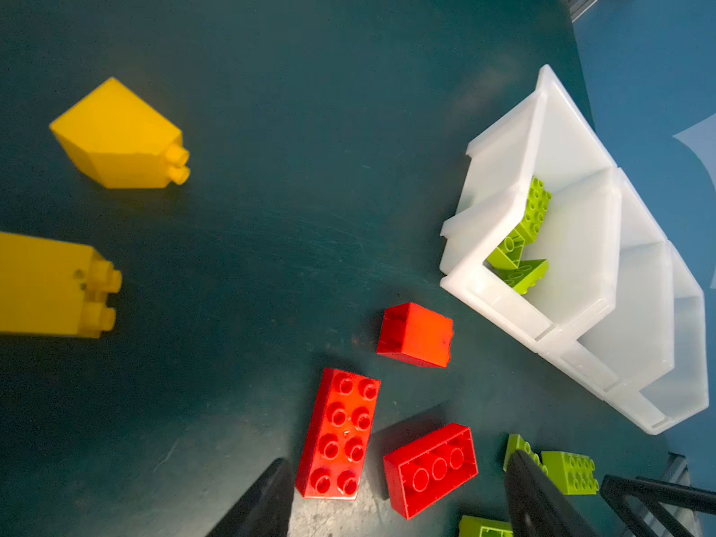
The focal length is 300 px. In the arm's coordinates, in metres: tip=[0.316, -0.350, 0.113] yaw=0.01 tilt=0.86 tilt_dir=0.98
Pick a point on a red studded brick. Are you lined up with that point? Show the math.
Red studded brick: at (338, 434)
Where the gripper would land if lowered straight down: (299, 417)
Error right in the image ≈ 0.016 m
Error up in the image ≈ -0.008 m
Image right, in the arm's axes = (cos(yaw), sin(yaw)) = (cos(0.01), sin(0.01)) = (1.000, 0.010)
Image up, in the arm's axes = (-sin(yaw), cos(yaw)) = (-0.010, 1.000)
Move = error right × image right + error up × image up = 0.016 × (1.000, 0.010) + (-0.008) × (-0.010, 1.000) = (0.016, -0.008) m
Goal = tip + move = (0.316, -0.350) + (0.016, -0.008) = (0.332, -0.358) m
Distance to move = √(0.016² + (-0.008)²) = 0.018 m
Lined up (within 0.02 m)? 0.018 < 0.02, so yes
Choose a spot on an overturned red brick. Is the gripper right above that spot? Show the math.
Overturned red brick: at (430, 469)
Where the gripper would land if lowered straight down: (299, 417)
Error right in the image ≈ 0.081 m
Error up in the image ≈ -0.035 m
Image right, in the arm's axes = (cos(yaw), sin(yaw)) = (cos(0.01), sin(0.01)) = (1.000, 0.010)
Image up, in the arm's axes = (-sin(yaw), cos(yaw)) = (-0.010, 1.000)
Move = error right × image right + error up × image up = 0.081 × (1.000, 0.010) + (-0.035) × (-0.010, 1.000) = (0.081, -0.034) m
Goal = tip + move = (0.316, -0.350) + (0.081, -0.034) = (0.397, -0.384) m
Distance to move = √(0.081² + (-0.034)²) = 0.088 m
Lined up (within 0.02 m)? 0.088 ≥ 0.02, so no
